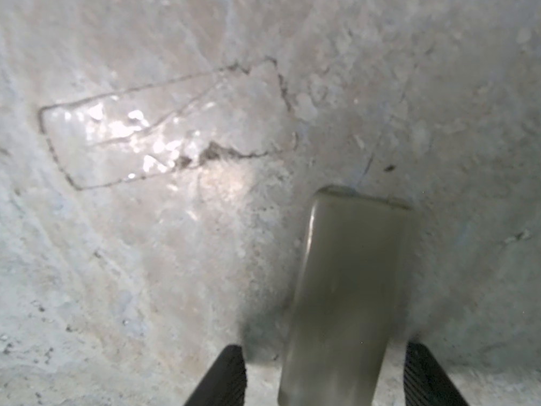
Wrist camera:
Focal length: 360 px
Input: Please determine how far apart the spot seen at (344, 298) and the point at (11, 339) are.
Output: 9.7 centimetres
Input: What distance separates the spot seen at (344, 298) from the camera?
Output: 8.6 centimetres
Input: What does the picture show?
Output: A smooth grey-green rectangular piece sits between two black gripper fingers over a mottled stone-like surface, with a shiny, dark-edged rectangular patch at the upper left.
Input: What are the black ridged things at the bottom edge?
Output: Fingers
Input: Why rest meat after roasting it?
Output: Resting lets the juices settle so the meat stays moist when it's cut.
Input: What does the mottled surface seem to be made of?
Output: Stone
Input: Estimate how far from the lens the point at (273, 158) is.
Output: 7.7 centimetres
